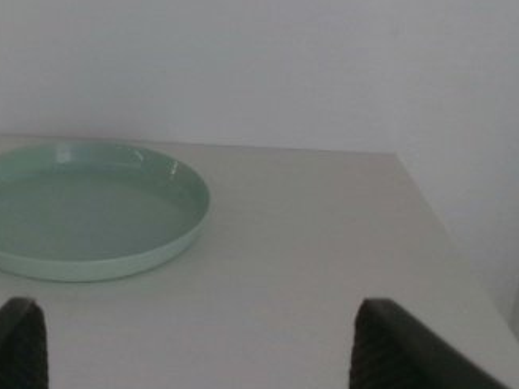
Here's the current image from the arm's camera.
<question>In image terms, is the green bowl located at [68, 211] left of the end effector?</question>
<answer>yes</answer>
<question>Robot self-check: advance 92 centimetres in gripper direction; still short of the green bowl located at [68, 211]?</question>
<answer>no</answer>
